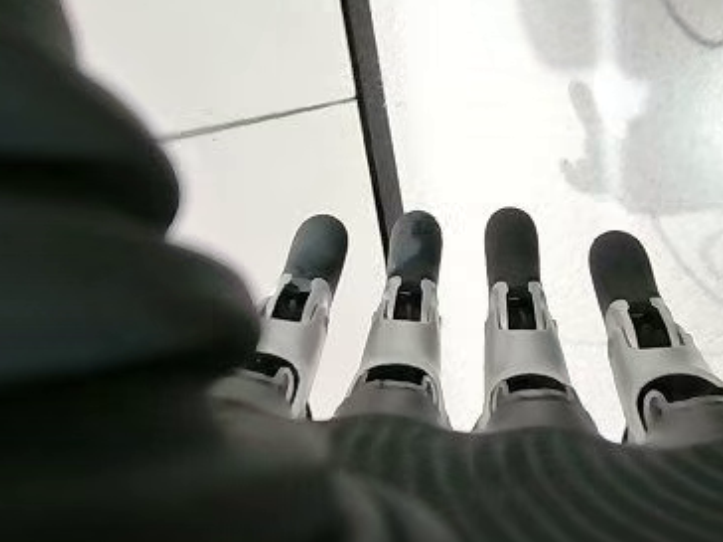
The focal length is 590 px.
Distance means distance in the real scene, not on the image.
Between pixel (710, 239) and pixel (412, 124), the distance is 31.1 centimetres.
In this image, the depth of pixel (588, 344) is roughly 62.0 centimetres.
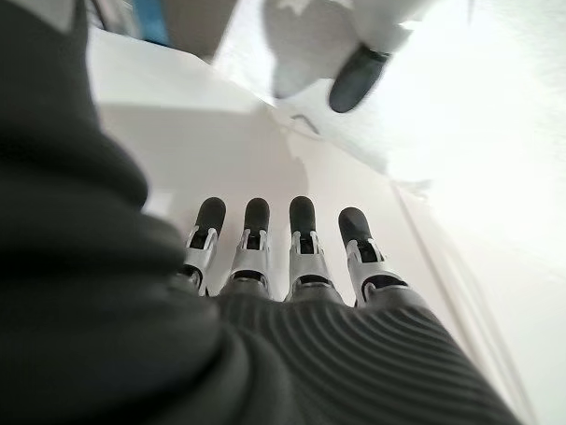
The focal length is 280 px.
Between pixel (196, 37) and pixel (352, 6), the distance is 28.4 centimetres.
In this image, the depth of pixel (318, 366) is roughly 6.1 centimetres.
